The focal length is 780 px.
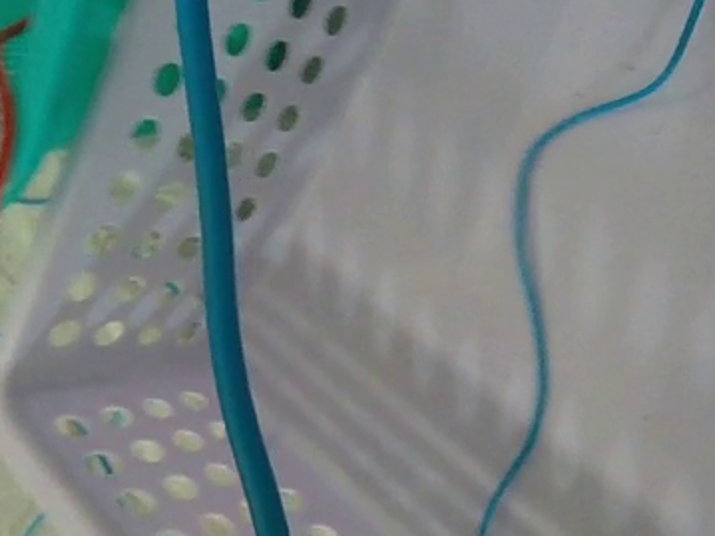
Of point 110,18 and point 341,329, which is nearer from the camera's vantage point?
point 110,18

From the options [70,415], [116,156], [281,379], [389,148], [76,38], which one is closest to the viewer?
[76,38]

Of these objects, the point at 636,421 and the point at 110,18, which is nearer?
the point at 110,18

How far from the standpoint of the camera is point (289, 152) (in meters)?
0.223

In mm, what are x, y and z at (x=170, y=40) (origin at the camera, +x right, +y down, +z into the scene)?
(-42, -51, 173)

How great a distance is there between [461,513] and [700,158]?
0.109 metres

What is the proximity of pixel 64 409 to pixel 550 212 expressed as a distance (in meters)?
0.137

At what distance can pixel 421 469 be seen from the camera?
0.722 feet

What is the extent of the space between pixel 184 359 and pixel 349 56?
10.3 centimetres

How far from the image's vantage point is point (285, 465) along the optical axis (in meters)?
0.242

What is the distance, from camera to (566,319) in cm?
19.9

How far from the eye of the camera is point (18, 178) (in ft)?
0.509

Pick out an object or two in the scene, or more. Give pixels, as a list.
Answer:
- blue cable (214, 258)

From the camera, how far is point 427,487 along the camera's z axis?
0.720ft

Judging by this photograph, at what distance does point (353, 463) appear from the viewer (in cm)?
23.3

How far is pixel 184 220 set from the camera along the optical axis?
20.3 centimetres

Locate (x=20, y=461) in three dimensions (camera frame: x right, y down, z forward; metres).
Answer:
(-0.084, 0.048, 0.188)

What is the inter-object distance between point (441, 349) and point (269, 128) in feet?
0.252
